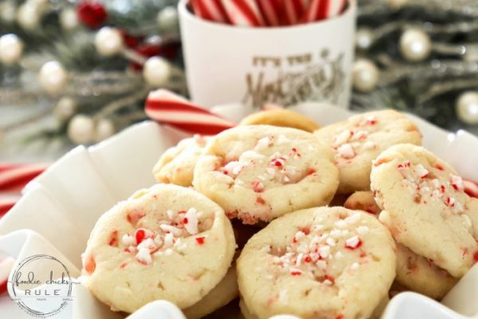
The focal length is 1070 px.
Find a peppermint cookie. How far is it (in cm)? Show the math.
Position in the image: (158, 250)
Edge pixels: (84, 273), (230, 226)
Apparent size = √((230 - 84)² + (273 - 226)²) = 153 px
True size ≈ 5.3 cm
Depth = focal length · true size / apparent size = 1070 · 5.3 / 153 = 37.1 cm
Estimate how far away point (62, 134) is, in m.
0.63
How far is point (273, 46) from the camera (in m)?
0.51
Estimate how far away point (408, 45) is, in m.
0.61
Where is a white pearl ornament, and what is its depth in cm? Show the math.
Position in the image: (52, 76)
Edge pixels: (50, 61), (56, 92)
Apparent size = √((56 - 50)² + (92 - 61)²) = 32 px
True size ≈ 1.8 cm
Depth = focal length · true size / apparent size = 1070 · 1.8 / 32 = 60.2 cm
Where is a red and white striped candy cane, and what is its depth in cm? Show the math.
Position in the image: (183, 114)
Edge pixels: (146, 100), (232, 127)
Apparent size = √((232 - 146)² + (127 - 100)²) = 90 px
True size ≈ 4.0 cm
Depth = focal length · true size / apparent size = 1070 · 4.0 / 90 = 47.6 cm
